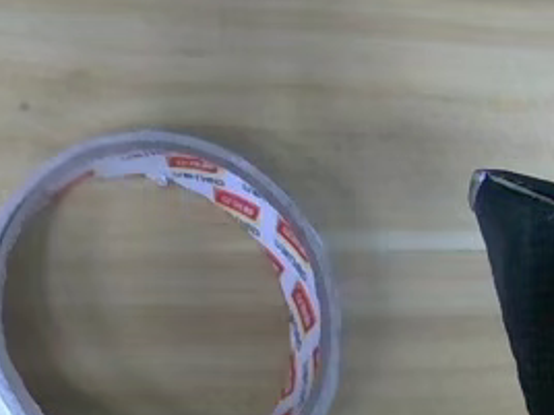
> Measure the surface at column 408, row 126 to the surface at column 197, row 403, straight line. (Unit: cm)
Approx. 11.5cm
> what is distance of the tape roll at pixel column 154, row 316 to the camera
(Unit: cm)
Approx. 21.3cm
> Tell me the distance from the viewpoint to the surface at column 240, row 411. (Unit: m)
Approx. 0.214m
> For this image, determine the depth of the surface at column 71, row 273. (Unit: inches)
Approx. 8.1in
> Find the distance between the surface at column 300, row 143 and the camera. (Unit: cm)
Approx. 25.1cm
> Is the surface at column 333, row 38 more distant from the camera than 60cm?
Nope
